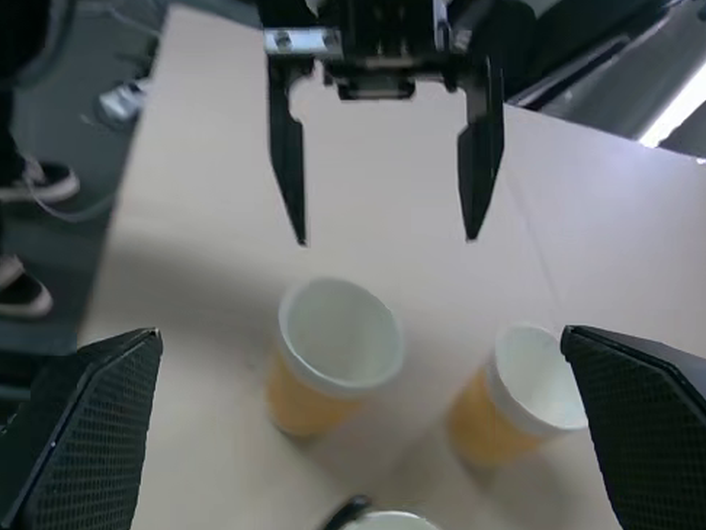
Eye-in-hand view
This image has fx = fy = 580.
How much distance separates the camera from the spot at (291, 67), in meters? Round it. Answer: 0.25 m, roughly.
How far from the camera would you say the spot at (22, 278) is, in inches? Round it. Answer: I'd say 43 in.
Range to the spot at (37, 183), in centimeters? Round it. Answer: The spot at (37, 183) sits about 123 cm away.
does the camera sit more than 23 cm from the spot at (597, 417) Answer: Nope
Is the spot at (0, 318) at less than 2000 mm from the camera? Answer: Yep
